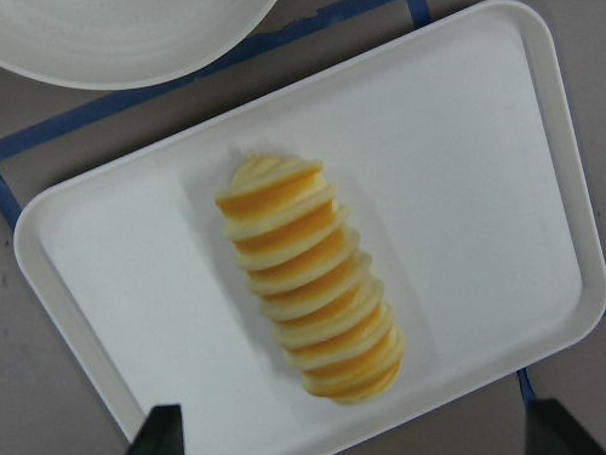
> Which is at a greater distance from the camera, pixel (x=552, y=386) or pixel (x=354, y=200)?
Pixel (x=552, y=386) is deeper.
> Is it more than 190 mm from the camera to pixel (x=559, y=3)? Reply YES or NO.
YES
> Depth reading at pixel (x=207, y=364)?
342 mm.
> i need the depth for pixel (x=417, y=347)
I'd estimate 360 mm.
> Distance of pixel (x=63, y=295) from the lens?
314 mm or so.
